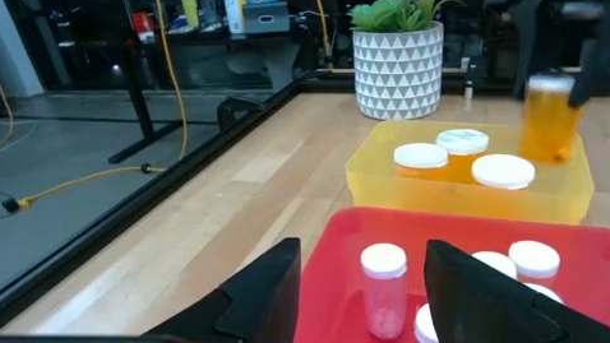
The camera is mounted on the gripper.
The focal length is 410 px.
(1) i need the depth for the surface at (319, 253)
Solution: 25.6 cm
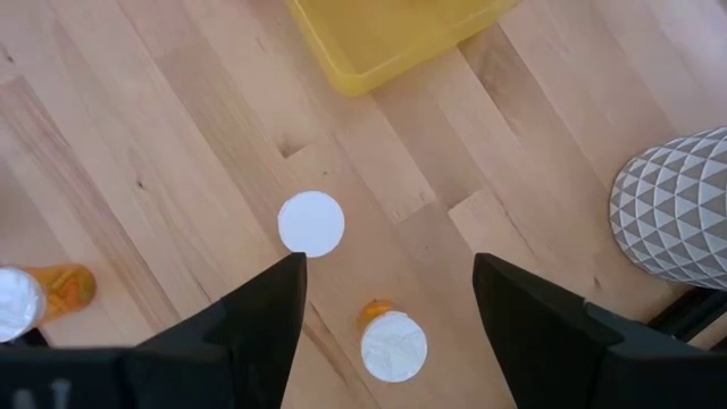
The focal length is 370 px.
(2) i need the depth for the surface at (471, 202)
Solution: 32.5 cm
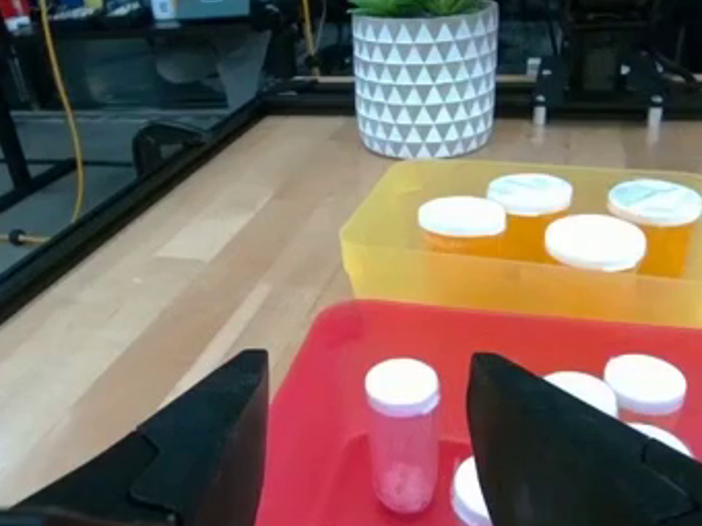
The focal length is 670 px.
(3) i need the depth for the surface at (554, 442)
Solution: 7.6 cm
